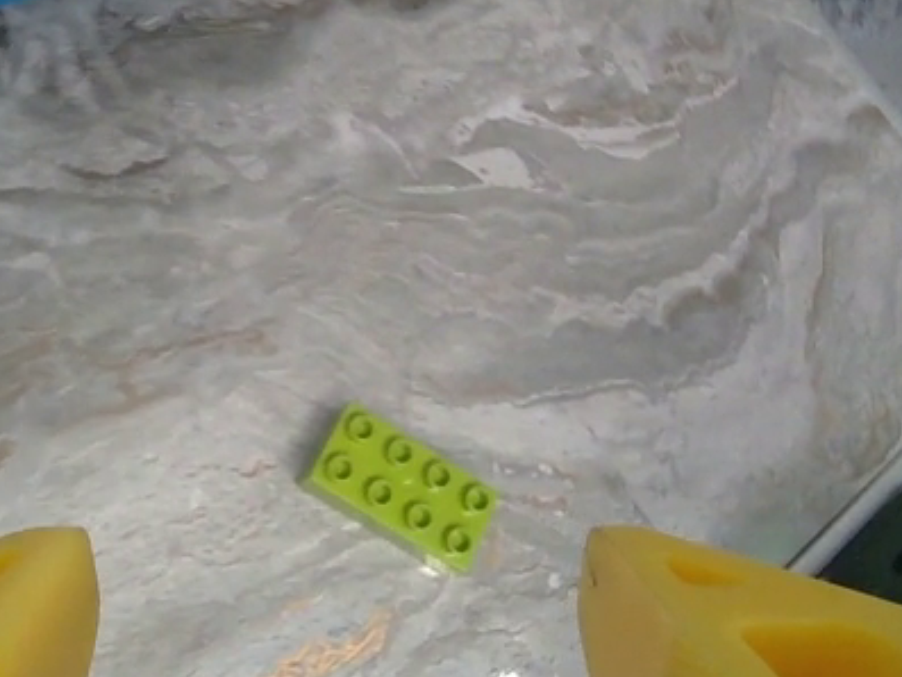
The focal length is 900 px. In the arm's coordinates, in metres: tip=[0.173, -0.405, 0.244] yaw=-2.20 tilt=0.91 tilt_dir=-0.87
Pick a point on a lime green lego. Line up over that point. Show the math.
Lime green lego: at (371, 473)
Spot straight below the gripper: (136, 623)
Offset right in the picture: about 0.074 m
Offset up in the picture: about 0.048 m
Picture right, in the arm's axes = (cos(yaw), sin(yaw)) = (cos(-2.20), sin(-2.20)) = (-0.589, -0.808)
Picture up, in the arm's axes = (-sin(yaw), cos(yaw)) = (0.808, -0.589)
Move = offset right * picture right + offset up * picture up = 0.074 * (-0.589, -0.808) + 0.048 * (0.808, -0.589) = (-0.005, -0.088) m
Target = tip + move = (0.173, -0.405) + (-0.005, -0.088) = (0.168, -0.493) m
Distance to move = sqrt((-0.005)^2 + (-0.088)^2) = 0.088 m
Lined up already (within 0.02 m)? 0.088 >= 0.02, so no
